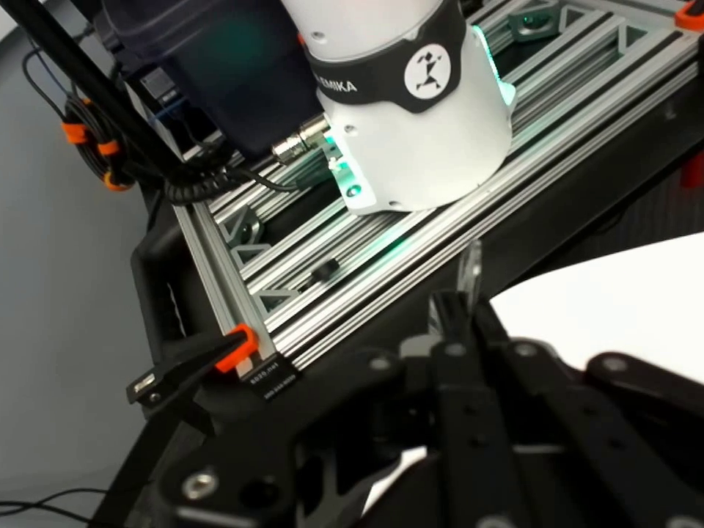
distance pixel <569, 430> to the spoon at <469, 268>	3.1 in
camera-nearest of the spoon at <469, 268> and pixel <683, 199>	The spoon at <469, 268>
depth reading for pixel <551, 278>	15.9 in
